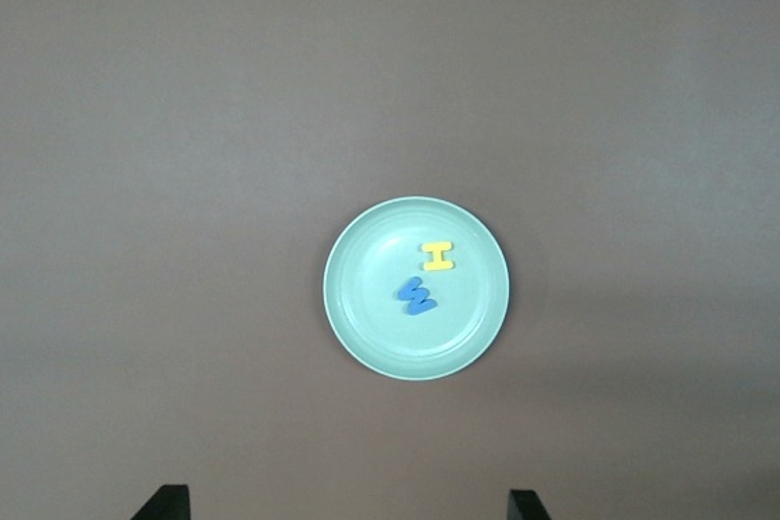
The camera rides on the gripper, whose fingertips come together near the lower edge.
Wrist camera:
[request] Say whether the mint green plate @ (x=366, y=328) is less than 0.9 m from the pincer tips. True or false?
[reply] true
